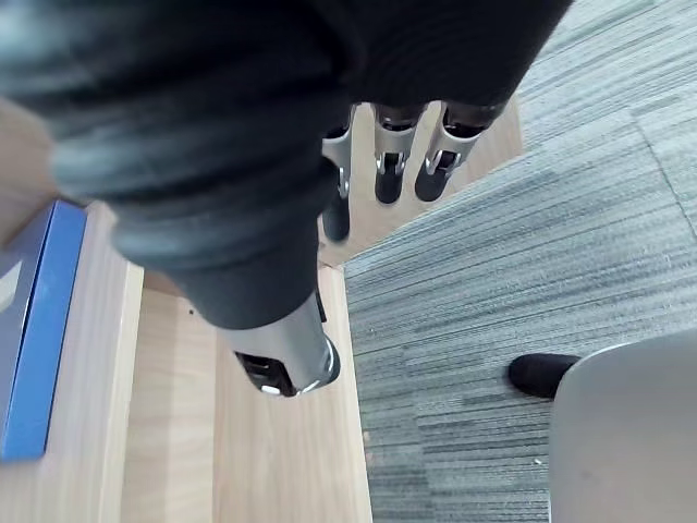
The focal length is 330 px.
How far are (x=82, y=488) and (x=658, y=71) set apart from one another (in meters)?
1.02

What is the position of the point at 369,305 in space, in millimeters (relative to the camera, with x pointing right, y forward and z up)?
(69, 742, -71)

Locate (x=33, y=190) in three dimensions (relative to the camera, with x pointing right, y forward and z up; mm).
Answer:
(-406, 428, 112)

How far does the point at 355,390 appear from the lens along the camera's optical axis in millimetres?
693

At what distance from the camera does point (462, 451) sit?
0.56 m

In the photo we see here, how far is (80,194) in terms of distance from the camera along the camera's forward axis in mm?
68

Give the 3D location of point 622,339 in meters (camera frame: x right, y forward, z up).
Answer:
(0.429, 0.492, -0.098)

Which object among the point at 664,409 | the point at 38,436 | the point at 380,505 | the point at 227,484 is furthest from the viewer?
the point at 227,484

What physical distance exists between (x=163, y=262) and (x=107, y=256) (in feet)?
1.33

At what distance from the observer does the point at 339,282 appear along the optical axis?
2.553ft

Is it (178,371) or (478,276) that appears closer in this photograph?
(478,276)

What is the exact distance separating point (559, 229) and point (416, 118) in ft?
1.94

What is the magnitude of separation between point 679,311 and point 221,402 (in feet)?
2.90

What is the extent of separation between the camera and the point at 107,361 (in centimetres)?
33.7

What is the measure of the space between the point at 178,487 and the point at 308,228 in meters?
0.80

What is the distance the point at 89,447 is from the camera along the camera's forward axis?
31.4cm

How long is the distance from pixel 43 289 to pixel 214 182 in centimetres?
46.7

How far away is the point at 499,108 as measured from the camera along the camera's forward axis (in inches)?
3.80

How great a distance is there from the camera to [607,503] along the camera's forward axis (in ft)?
0.64

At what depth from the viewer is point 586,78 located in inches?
24.71

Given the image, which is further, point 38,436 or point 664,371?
point 38,436

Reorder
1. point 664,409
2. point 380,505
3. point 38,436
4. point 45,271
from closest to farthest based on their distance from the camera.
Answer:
1. point 664,409
2. point 38,436
3. point 45,271
4. point 380,505
